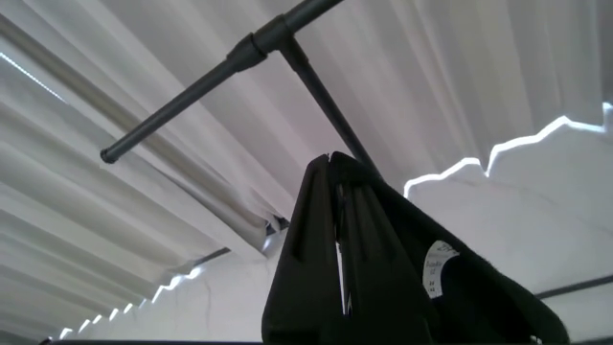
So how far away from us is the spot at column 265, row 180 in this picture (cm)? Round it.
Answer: The depth is 145 cm.
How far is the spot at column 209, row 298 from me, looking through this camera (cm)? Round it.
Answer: The camera is 179 cm from the spot at column 209, row 298.
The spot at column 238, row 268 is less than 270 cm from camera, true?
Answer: yes
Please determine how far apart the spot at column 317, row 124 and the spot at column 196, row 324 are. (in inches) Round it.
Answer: The distance is about 52 in.
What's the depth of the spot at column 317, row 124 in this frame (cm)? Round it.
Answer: Estimated at 127 cm.
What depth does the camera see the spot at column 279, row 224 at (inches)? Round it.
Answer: It's roughly 70 in from the lens.
